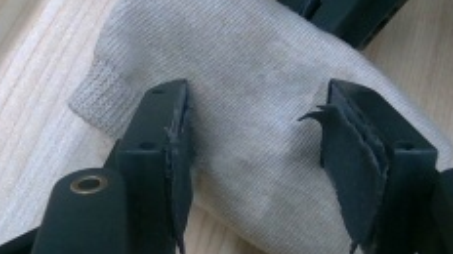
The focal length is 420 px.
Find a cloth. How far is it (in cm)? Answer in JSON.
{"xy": [196, 30], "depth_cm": 9.9}
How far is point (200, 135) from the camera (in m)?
0.10
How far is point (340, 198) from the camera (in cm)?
8.8
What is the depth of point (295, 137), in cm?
9.5
